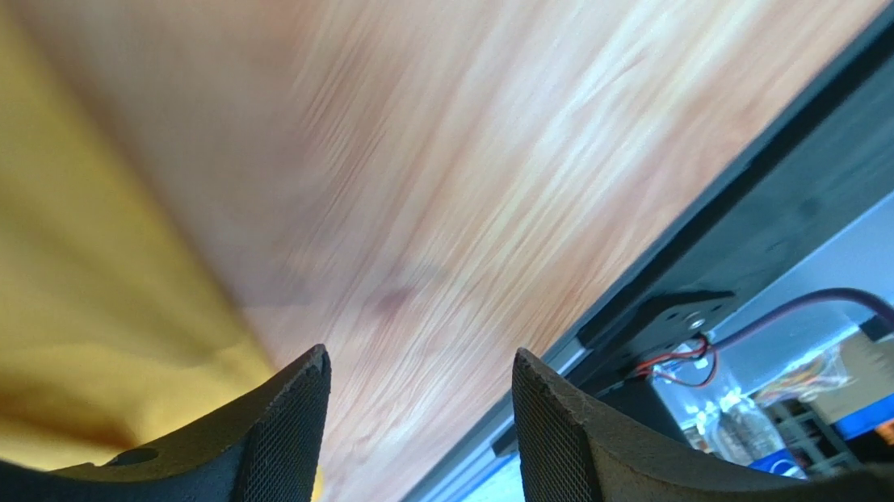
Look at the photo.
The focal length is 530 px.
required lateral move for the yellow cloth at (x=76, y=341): left
